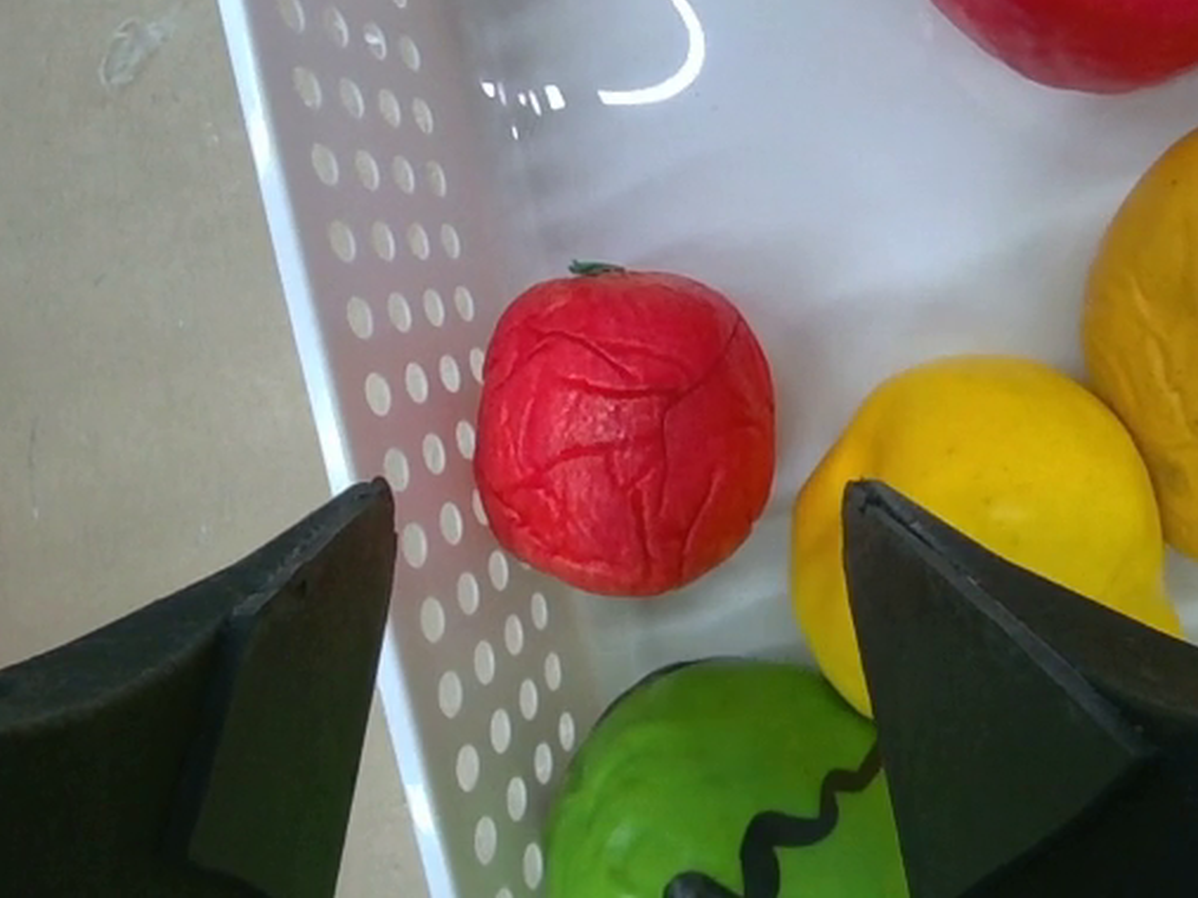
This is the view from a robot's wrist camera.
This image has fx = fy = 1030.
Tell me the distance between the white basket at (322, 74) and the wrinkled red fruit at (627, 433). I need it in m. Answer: ~0.091 m
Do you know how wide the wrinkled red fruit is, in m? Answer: ~0.060 m
